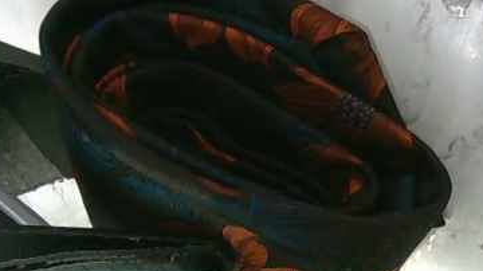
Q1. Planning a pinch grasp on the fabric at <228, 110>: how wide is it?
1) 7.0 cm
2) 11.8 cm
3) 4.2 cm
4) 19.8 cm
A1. 1)

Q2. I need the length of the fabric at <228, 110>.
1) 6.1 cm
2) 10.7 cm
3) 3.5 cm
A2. 2)

